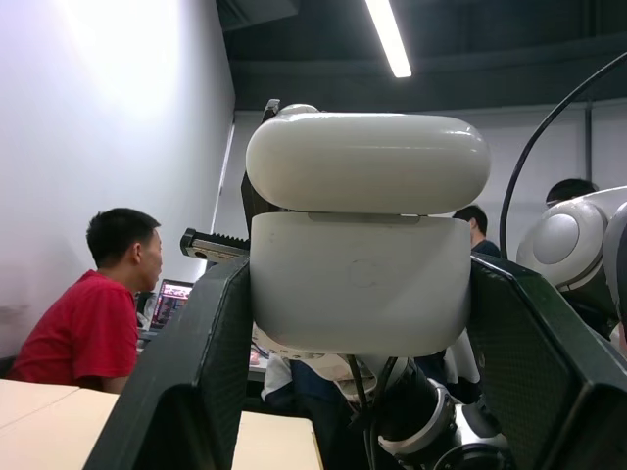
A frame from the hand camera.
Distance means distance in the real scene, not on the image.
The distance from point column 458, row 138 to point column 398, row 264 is 3.0cm.
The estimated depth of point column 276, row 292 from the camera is 8.9cm.
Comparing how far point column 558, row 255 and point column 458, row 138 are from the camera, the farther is point column 558, row 255.
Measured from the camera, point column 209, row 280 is 8.7cm away.
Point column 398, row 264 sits 8.7cm from the camera.
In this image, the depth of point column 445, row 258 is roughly 8.7cm.
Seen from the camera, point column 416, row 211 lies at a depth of 8.6cm.
